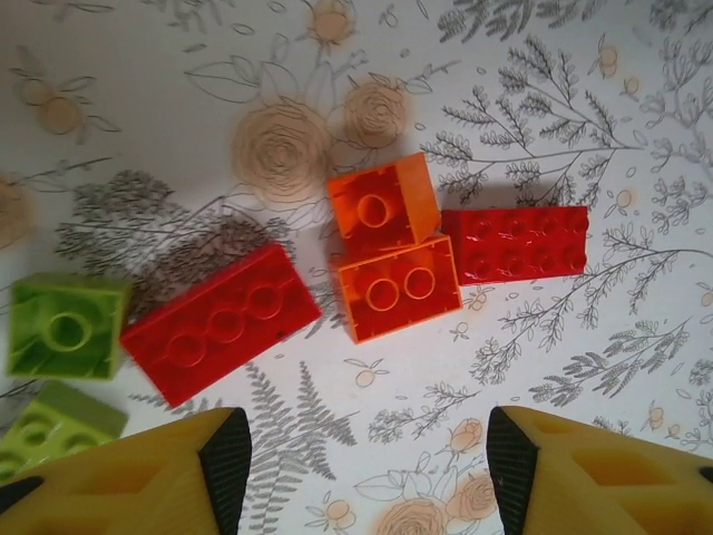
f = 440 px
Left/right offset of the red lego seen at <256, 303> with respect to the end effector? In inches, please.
1.6 inches left to line up with the red lego seen at <256, 303>.

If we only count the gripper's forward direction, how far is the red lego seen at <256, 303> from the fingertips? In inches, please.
Around 2.6 inches to go.

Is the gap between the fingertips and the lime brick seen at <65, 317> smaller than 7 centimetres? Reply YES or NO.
NO

